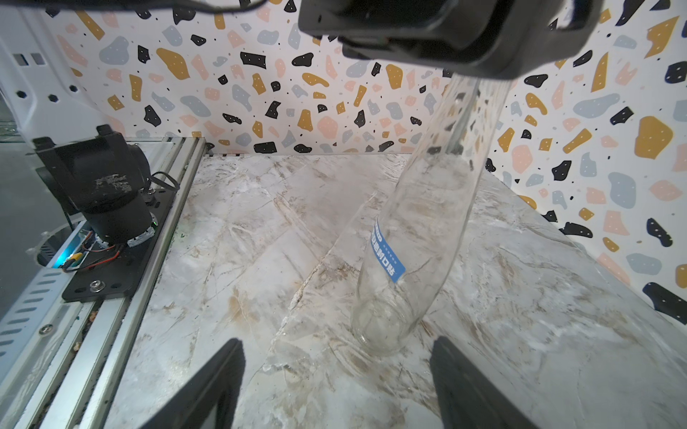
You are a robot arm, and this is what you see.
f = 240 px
Input: I need the distance between the fingertips and the blue label.
Output: 0.104 metres
